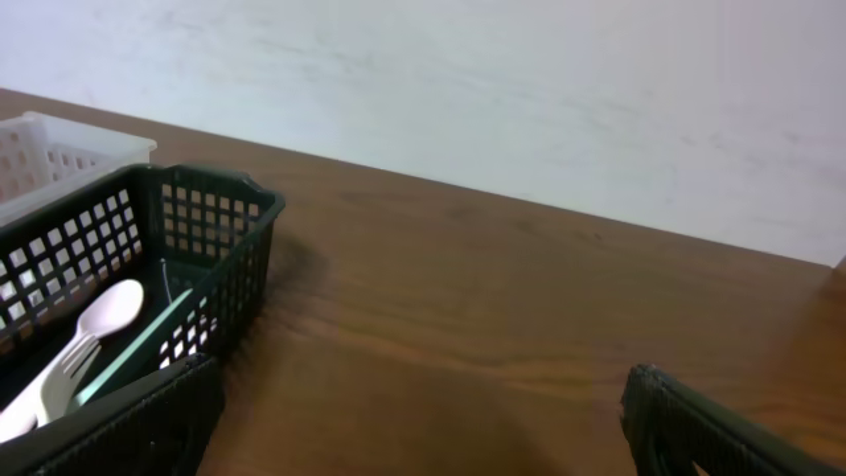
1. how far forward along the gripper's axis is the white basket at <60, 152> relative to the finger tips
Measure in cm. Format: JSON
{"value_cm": 28.8}
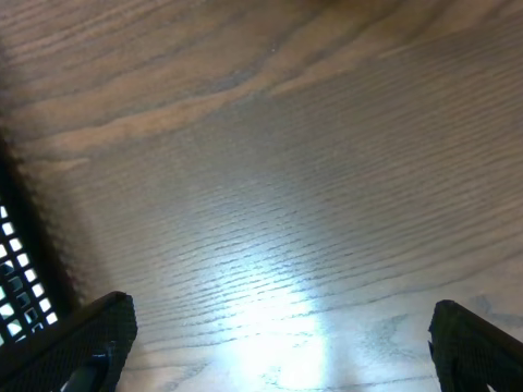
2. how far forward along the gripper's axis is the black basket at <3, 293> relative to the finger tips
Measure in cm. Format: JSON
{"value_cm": 10.6}
